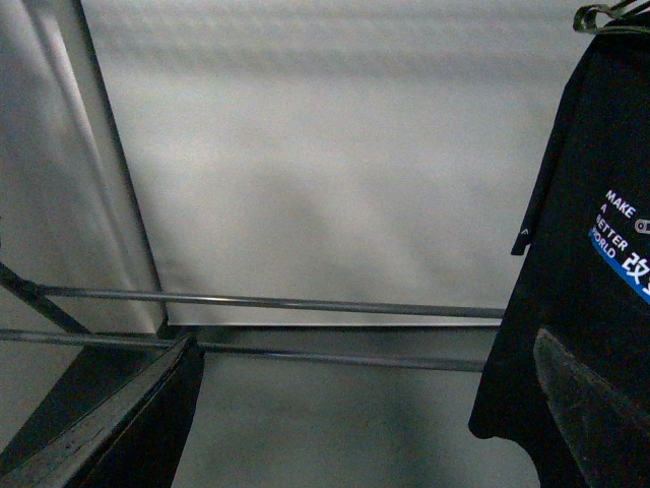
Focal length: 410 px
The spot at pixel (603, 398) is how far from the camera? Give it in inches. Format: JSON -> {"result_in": 3}
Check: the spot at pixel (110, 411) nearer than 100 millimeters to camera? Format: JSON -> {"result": true}
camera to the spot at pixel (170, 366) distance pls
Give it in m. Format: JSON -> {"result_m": 0.08}
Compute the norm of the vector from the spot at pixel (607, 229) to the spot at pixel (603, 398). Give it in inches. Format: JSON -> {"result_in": 20}
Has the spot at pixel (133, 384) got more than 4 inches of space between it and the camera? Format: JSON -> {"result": false}
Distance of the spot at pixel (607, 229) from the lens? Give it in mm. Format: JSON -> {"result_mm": 491}
